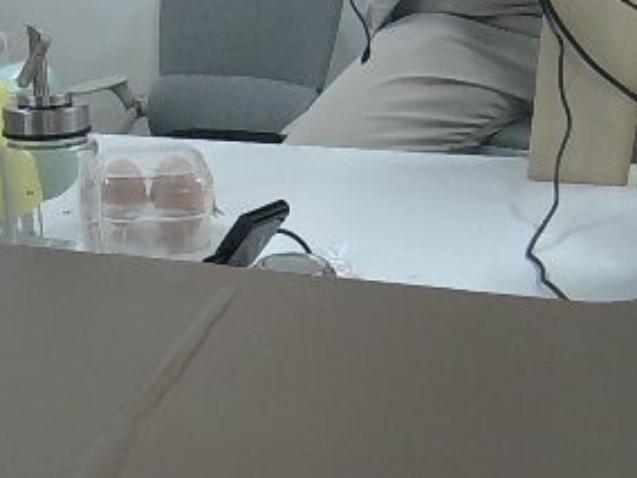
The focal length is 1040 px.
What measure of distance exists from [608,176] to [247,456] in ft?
2.60

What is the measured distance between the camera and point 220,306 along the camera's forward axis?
1.556 feet

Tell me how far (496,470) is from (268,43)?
6.566ft

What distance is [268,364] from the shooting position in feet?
1.37

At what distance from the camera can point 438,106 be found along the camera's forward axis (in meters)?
1.35

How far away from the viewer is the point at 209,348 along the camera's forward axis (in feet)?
1.41

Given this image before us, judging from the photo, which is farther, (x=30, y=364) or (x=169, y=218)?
(x=169, y=218)

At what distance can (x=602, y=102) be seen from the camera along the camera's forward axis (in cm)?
104.6

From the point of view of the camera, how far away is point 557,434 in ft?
1.22

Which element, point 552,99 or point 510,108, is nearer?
point 552,99

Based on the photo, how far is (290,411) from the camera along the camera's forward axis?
0.38m

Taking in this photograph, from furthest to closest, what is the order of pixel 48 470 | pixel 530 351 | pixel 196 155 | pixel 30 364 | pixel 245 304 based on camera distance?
pixel 196 155, pixel 245 304, pixel 530 351, pixel 30 364, pixel 48 470

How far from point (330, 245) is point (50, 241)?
1.091 ft

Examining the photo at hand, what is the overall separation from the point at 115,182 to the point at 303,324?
0.43 m

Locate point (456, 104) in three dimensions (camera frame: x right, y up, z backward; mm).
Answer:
(168, 166, -1360)

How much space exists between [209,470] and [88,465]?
0.04m

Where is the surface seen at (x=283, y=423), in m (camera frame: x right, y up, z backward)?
(-0.012, -0.066, -0.372)

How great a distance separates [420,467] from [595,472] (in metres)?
0.06

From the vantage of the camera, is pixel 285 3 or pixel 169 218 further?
pixel 285 3

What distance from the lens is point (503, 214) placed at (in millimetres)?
976

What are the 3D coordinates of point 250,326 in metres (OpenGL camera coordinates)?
(-0.029, -0.038, -0.453)

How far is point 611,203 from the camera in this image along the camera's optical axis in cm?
101.0

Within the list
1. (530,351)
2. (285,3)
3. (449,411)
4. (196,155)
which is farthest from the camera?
(285,3)
